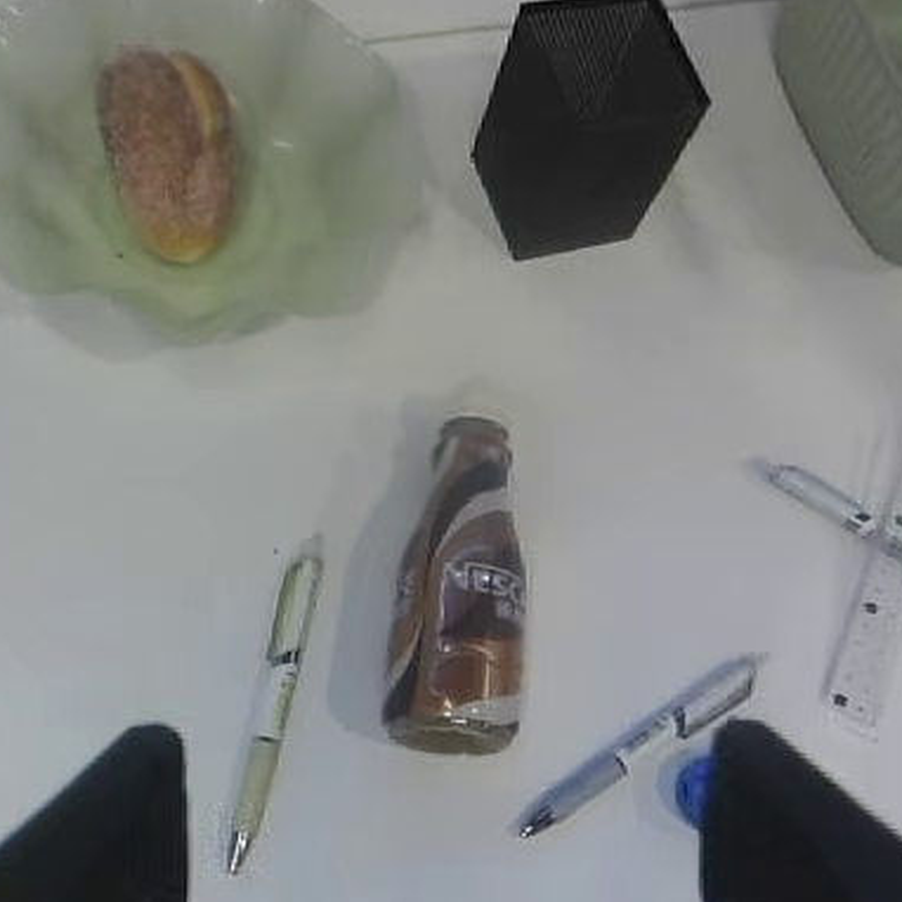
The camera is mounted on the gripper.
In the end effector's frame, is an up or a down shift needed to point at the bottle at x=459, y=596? down
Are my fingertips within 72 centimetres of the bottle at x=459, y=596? yes
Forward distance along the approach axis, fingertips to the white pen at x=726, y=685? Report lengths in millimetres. 368 millimetres
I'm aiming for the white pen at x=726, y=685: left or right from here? right
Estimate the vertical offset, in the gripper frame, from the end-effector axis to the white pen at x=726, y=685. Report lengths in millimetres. down: 199 millimetres
